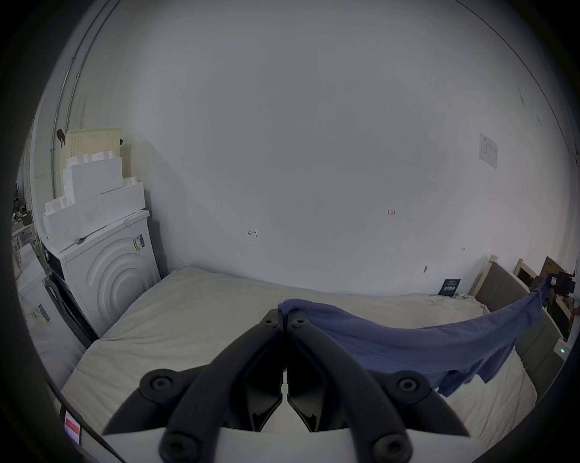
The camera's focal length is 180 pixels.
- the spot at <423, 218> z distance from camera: 73.7 centimetres
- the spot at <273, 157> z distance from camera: 72.0 centimetres
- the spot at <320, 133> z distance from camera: 66.5 centimetres
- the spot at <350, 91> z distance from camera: 57.8 centimetres
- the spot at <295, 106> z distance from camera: 63.1 centimetres
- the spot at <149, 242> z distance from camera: 80.4 centimetres
